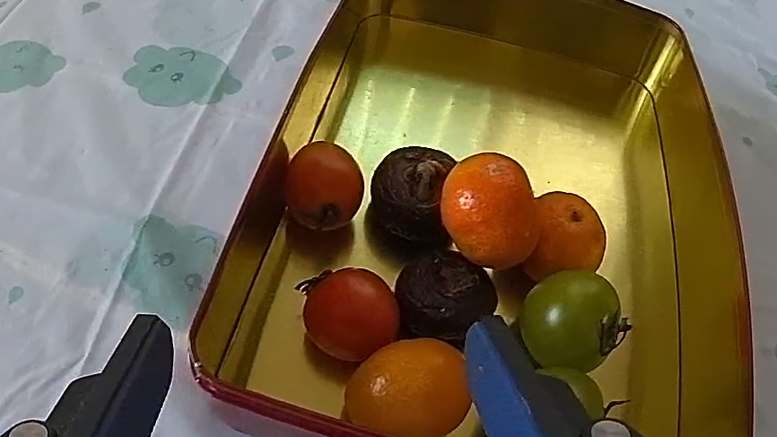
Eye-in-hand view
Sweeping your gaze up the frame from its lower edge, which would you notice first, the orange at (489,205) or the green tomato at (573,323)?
the green tomato
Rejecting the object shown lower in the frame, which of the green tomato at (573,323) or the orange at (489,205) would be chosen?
the orange
